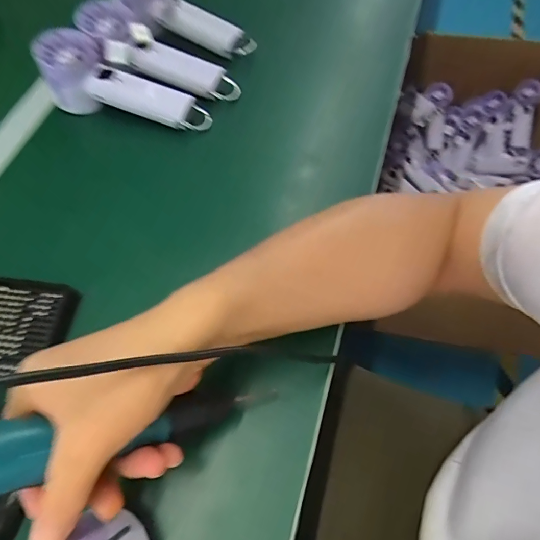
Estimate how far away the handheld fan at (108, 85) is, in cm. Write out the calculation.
Endpoints: (39, 34), (204, 131)
True size ≈ 21.8 cm
Apparent size = √((204 − 39)² + (131 − 34)²) = 191 px
Focal length ≈ 380 px
Depth = focal length × true size / apparent size = 380 × 21.8 / 191 = 43.4 cm
